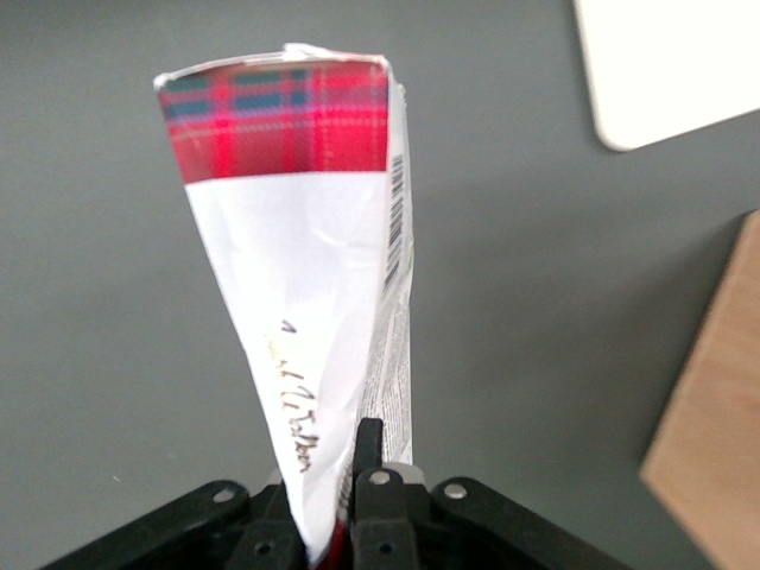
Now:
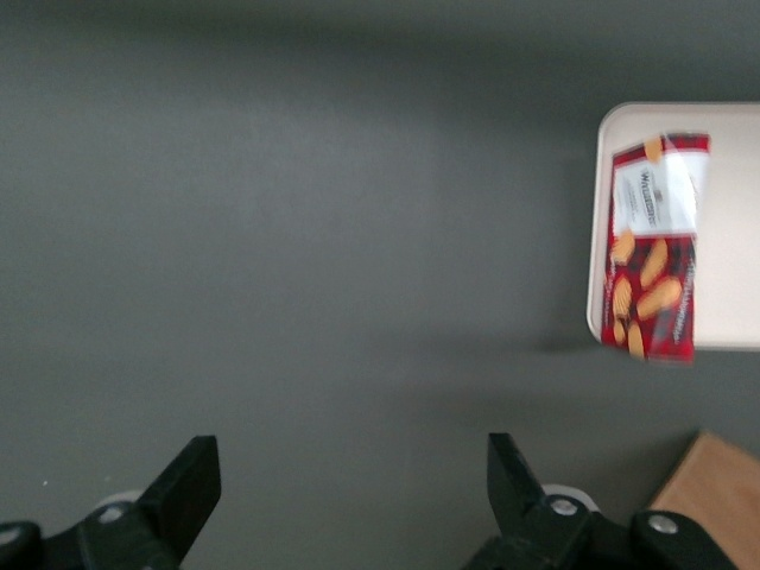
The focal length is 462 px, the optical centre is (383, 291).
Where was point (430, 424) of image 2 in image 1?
[464, 300]
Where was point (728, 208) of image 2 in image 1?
out of view
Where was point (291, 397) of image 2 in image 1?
hidden
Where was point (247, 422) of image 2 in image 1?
hidden
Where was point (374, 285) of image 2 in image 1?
hidden
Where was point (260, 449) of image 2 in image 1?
hidden
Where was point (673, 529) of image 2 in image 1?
on the gripper
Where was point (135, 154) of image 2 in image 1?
[52, 114]
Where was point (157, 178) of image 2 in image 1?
[87, 133]
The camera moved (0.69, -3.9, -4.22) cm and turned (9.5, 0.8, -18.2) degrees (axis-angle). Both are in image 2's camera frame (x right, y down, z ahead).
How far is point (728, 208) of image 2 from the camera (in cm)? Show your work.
Same point in image 1: out of view, so can't triangulate
Depth by eye ≈ 51.6 cm
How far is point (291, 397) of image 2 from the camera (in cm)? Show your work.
Same point in image 1: hidden, so can't triangulate
Depth by eye ≈ 56.0 cm
